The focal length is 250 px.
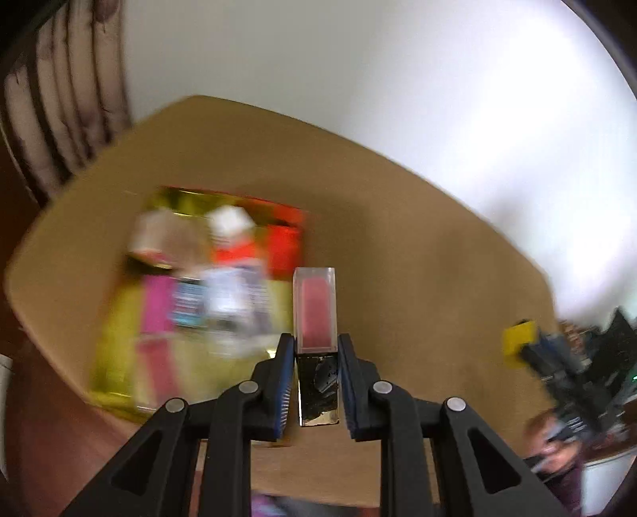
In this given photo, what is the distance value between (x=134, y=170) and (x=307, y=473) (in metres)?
0.528

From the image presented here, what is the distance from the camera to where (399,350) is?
309 mm

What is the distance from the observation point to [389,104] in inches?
15.41

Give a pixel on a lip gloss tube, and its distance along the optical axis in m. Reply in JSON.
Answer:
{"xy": [315, 314], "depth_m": 0.113}

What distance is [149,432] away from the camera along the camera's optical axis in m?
0.049

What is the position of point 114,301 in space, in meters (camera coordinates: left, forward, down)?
(0.251, 0.233, 0.039)

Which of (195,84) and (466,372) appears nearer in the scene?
(466,372)

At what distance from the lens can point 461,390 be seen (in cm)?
31.2

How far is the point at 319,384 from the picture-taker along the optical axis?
0.104 meters

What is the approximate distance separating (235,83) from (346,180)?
387 millimetres

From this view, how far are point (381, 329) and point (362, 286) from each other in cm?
6.7

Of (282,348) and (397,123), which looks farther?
(397,123)

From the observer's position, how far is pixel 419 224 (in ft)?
1.457

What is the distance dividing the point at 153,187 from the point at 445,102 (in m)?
0.549

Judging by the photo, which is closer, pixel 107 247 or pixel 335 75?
pixel 107 247

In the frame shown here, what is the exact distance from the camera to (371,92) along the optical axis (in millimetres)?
382

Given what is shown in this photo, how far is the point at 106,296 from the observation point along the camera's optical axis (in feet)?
0.773

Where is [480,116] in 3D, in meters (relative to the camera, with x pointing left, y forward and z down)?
(-0.327, 0.314, -0.300)
